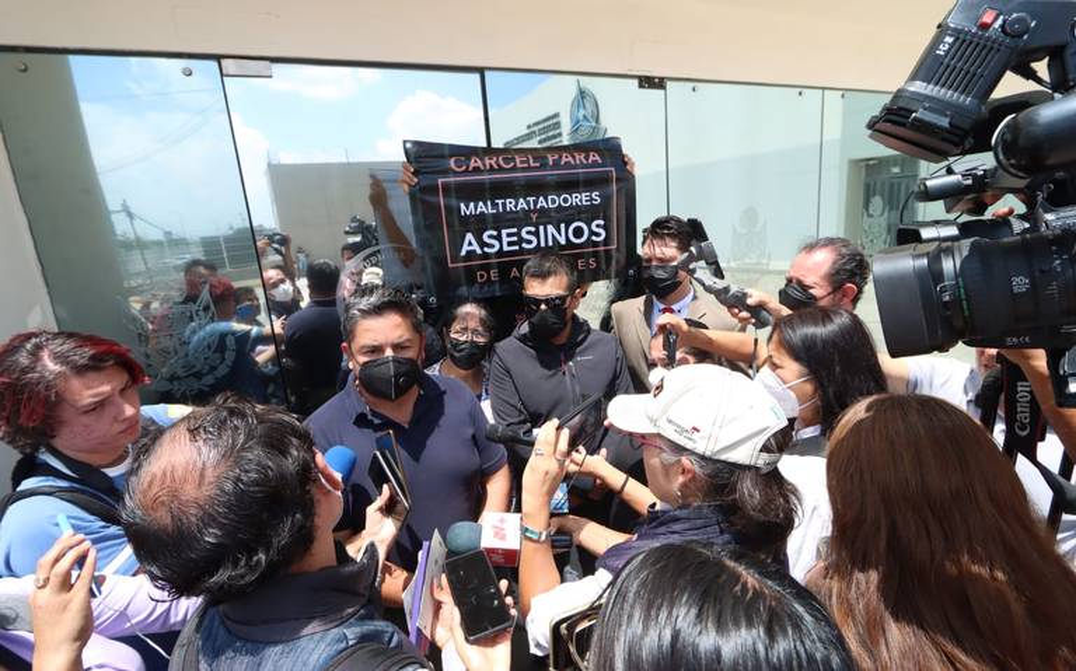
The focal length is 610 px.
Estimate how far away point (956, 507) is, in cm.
78.5
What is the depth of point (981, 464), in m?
0.797
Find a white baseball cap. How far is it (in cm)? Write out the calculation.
Position in the image: (705, 413)
Opposite edges: (612, 399), (786, 426)
Size in the image = √((786 − 612)² + (426 − 399)²) = 176 px
Physical size ≈ 27.0 cm
Depth = focal length × physical size ÷ size in the image = 610 × 27.0 ÷ 176 = 93.6 cm
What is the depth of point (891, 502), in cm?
80.9
